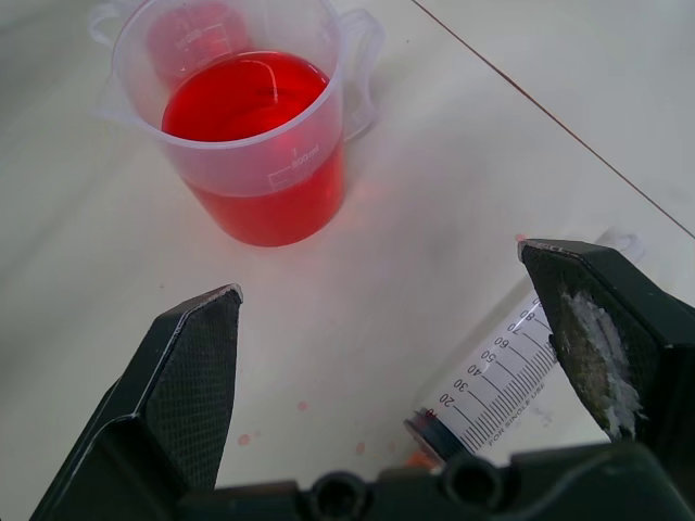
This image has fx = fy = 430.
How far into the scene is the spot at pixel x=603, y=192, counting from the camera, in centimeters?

around 26.1 cm

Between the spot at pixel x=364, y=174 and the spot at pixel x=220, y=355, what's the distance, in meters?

around 0.187 m

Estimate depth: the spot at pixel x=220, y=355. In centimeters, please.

around 8.6 cm

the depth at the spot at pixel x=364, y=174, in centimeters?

around 25.5 cm

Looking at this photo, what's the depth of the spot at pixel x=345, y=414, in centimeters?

around 20.4 cm

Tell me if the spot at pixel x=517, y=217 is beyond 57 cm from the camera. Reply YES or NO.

NO

